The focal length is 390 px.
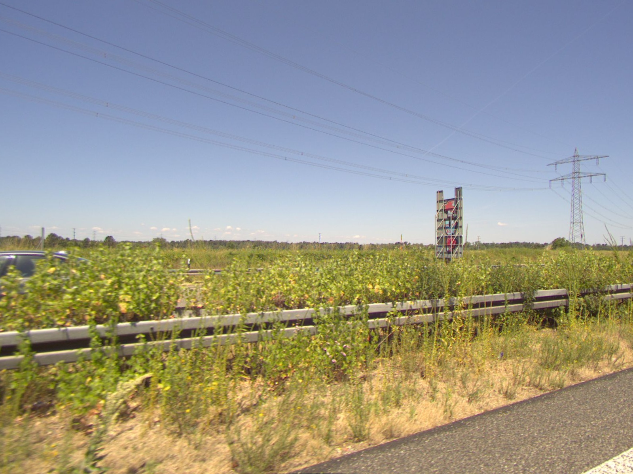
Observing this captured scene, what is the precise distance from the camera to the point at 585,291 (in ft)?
24.0

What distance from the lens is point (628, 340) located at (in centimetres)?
585

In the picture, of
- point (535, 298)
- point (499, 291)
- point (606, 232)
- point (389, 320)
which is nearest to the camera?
point (389, 320)

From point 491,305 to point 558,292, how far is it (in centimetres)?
188

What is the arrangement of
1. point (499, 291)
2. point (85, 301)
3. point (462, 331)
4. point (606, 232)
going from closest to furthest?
point (85, 301), point (462, 331), point (499, 291), point (606, 232)

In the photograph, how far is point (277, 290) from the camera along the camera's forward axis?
4.56 meters

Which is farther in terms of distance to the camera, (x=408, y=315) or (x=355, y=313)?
(x=408, y=315)

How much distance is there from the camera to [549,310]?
7.07 meters

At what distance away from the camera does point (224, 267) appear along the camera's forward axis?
4.31 meters

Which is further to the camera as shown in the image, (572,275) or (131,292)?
(572,275)

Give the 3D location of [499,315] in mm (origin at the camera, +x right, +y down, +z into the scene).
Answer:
(2683, 1100, 5663)

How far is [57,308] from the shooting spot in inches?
132

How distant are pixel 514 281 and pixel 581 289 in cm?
205

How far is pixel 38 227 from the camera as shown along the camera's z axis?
748 inches

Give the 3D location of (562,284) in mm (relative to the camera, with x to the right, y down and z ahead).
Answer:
(4573, 848, 7174)

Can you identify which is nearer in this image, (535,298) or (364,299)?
(364,299)

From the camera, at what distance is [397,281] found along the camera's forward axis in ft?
16.6

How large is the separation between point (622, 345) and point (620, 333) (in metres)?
0.79

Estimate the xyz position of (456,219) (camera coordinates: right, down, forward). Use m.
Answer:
(12.45, -1.50, 34.45)

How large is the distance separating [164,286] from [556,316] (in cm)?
657

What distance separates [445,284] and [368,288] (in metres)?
1.35

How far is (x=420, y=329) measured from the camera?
416 cm

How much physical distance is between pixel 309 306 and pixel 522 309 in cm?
421
